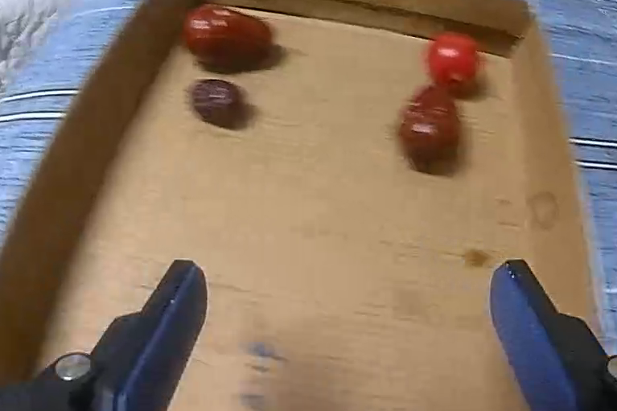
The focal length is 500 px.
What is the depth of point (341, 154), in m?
0.218
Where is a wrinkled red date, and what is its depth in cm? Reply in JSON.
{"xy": [427, 130], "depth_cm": 20.6}
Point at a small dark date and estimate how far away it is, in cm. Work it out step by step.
Location: (214, 98)
Opposite edges: (190, 104), (247, 104)
Apparent size = 247 - 190 = 57 px
Real size ≈ 2.6 cm
Depth = focal length · real size / apparent size = 500 · 2.6 / 57 = 22.8 cm
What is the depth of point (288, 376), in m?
0.157
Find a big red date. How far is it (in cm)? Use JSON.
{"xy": [226, 35], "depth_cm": 22.7}
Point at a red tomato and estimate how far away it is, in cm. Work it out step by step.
Location: (451, 58)
Opposite edges: (426, 56), (480, 71)
Apparent size = √((480 - 426)² + (71 - 56)²) = 56 px
Real size ≈ 2.8 cm
Depth = focal length · real size / apparent size = 500 · 2.8 / 56 = 25.0 cm
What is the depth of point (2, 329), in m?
0.131
